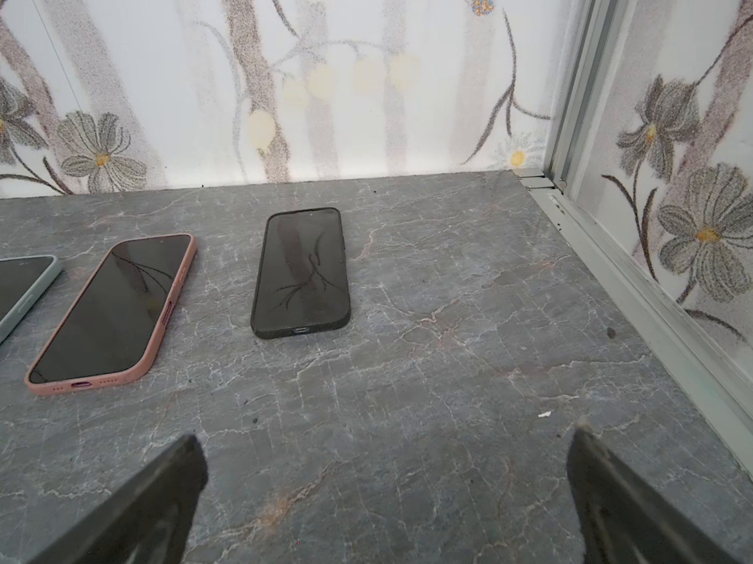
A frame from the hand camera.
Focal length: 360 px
### How much reach is still needed along the approach axis to get level with the pink-edged phone? Use cm. Answer in JSON.
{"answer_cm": 14.2}

### Which way is the pink-edged phone from the gripper, left or right? Answer in JSON.
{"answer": "left"}

### from the fingertips, is the phone case @ [109, 378] under 10 cm away
Answer in JSON.
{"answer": false}

### How far across, left or right, is the black case @ [267, 334] from the jaws? Use cm. Answer in JSON. Count right as positive.
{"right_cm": -8.0}

### Along the approach direction, how far is the black case @ [267, 334] past the fingertips? Use cm. Answer in JSON.
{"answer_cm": 14.9}

